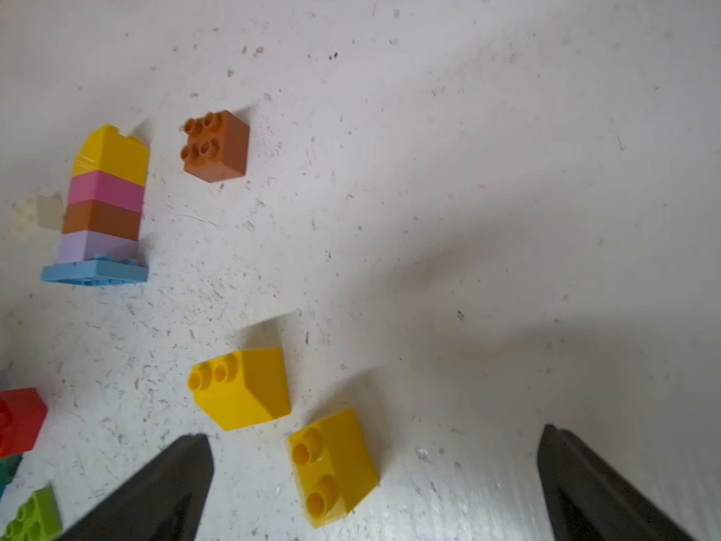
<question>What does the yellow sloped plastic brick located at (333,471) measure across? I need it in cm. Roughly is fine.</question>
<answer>3 cm.</answer>
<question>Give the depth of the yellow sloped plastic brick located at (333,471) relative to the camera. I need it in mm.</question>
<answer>127 mm.</answer>
